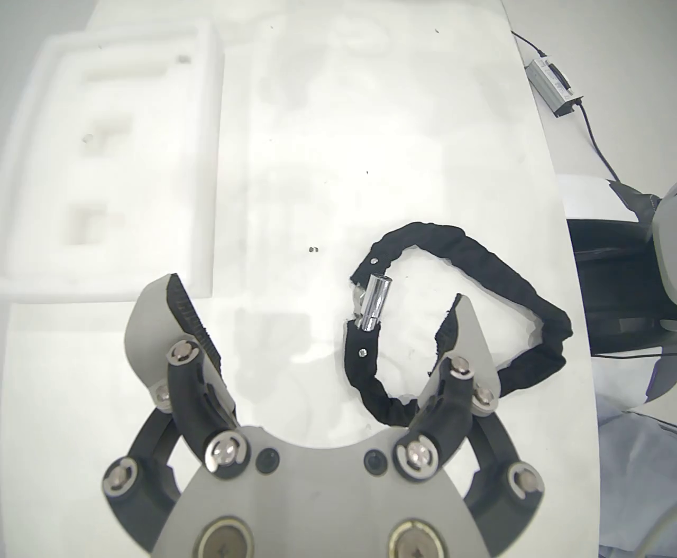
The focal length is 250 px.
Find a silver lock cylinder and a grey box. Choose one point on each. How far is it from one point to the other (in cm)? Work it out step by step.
Silver lock cylinder: at (373, 302), depth ~ 21.0 cm
Grey box: at (552, 87), depth ~ 100.5 cm
Gap across the image ~ 130.3 cm
Depth gap = 100.5 - 21.0 = 79.5 cm
Distance = sqrt(gap across the image**2 + depth gap**2) = sqrt(130.3**2 + 79.5**2) = 152.6 cm
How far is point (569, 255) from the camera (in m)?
0.267
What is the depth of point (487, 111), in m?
0.296
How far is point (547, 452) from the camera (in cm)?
22.8
